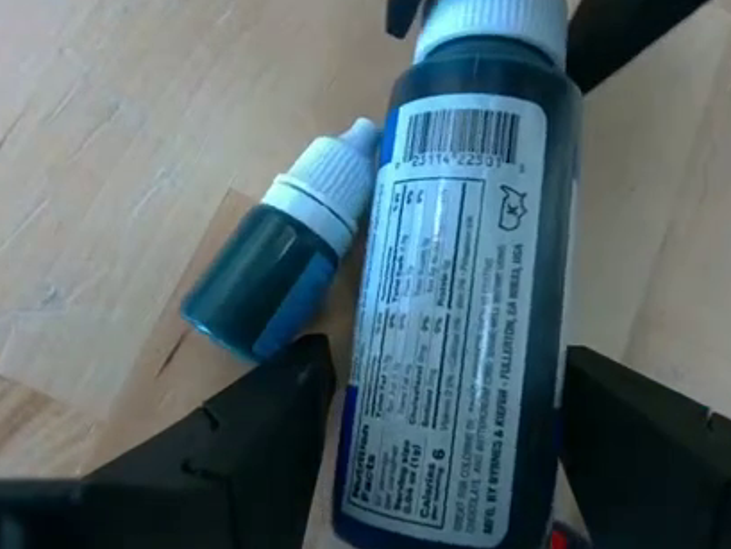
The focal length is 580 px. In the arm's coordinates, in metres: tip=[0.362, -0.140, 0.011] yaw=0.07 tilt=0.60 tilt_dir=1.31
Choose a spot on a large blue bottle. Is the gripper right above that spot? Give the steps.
Large blue bottle: at (445, 455)
Spot straight below the gripper: (439, 362)
Offset right in the image: about -0.009 m
Offset up in the image: about -0.013 m
Image right, in the arm's axes = (cos(yaw), sin(yaw)) = (cos(0.07), sin(0.07)) = (0.998, 0.070)
Image up, in the arm's axes = (-sin(yaw), cos(yaw)) = (-0.070, 0.998)
Move = offset right * image right + offset up * image up = -0.009 * (0.998, 0.070) + (-0.013) * (-0.070, 0.998) = (-0.008, -0.014) m
New position = tip + move = (0.362, -0.140) + (-0.008, -0.014) = (0.354, -0.154) m
Distance to move = sqrt((-0.008)^2 + (-0.014)^2) = 0.016 m
Lined up (within 0.02 m)? 0.016 < 0.02, so yes
